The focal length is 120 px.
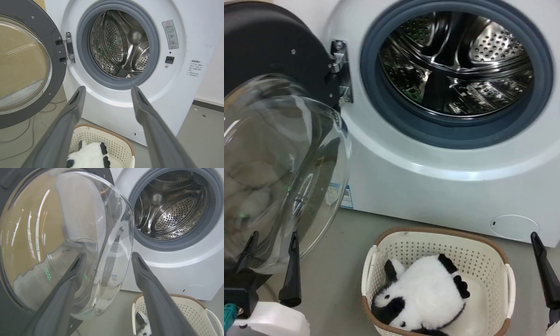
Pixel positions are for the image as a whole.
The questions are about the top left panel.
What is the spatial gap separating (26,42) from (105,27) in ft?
1.87

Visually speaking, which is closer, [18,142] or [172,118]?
[172,118]

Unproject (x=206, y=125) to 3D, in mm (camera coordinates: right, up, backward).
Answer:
(598, -259, -726)

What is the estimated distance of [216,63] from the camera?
2.288 feet

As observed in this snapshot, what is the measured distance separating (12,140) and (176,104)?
2.857 feet

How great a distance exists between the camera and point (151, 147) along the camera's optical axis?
2.67 inches

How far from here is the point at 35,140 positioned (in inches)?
24.35

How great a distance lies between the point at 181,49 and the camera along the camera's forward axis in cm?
32.9

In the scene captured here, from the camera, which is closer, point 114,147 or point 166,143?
point 166,143

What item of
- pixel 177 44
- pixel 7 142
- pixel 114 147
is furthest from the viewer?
pixel 7 142

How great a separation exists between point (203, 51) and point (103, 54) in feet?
2.05

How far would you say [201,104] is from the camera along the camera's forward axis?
843 millimetres

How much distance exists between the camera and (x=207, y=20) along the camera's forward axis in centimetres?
26.8

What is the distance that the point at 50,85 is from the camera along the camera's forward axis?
1.554 feet

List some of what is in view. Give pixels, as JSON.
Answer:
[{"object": "cable", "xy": [16, 137]}]

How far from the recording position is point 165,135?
0.07m

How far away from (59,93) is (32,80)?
0.66m

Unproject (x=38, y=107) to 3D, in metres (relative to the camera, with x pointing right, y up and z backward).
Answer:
(-0.308, -0.099, -0.461)
